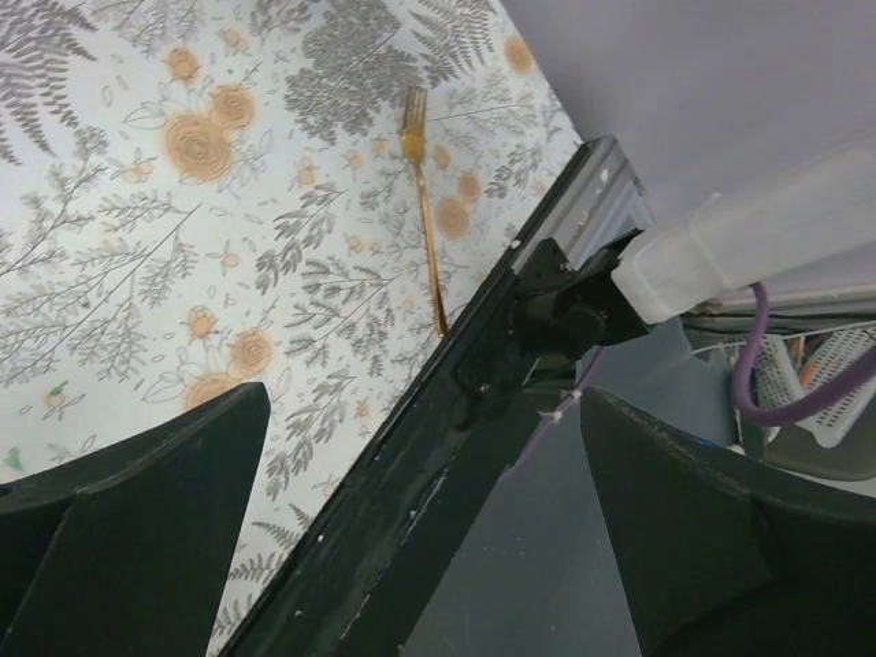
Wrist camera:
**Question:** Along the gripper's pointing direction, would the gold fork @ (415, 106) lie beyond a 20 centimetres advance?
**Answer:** Yes

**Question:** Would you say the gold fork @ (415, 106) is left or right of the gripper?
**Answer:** Left

